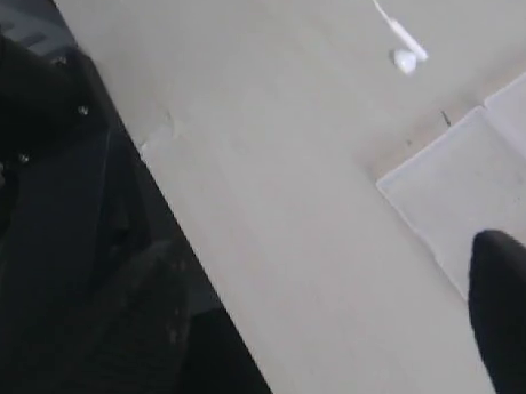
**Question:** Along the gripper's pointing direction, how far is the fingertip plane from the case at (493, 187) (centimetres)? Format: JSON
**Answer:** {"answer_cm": 24.4}

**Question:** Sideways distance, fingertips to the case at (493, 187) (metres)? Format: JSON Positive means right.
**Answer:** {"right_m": 0.121}

